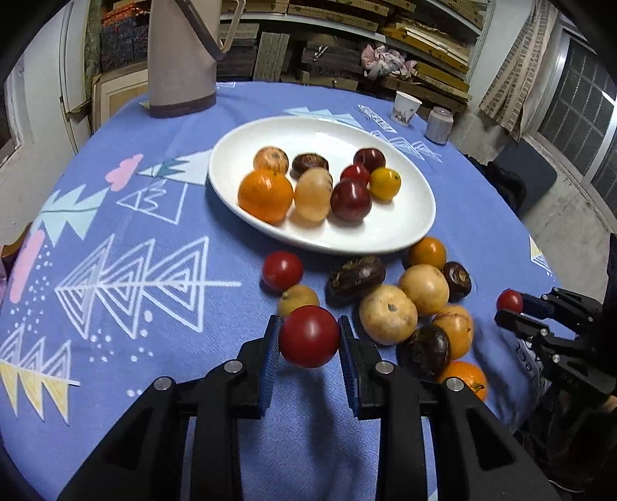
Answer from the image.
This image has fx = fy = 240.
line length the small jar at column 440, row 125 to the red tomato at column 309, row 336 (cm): 60.7
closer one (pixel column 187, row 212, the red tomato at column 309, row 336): red tomato at column 309, row 336
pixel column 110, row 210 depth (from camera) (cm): 19.2
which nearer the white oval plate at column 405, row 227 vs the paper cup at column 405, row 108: white oval plate
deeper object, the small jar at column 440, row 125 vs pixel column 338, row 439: small jar at column 440, row 125
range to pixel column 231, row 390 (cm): 6.9
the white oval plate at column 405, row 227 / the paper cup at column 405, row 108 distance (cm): 45.9
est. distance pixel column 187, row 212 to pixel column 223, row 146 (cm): 9.0
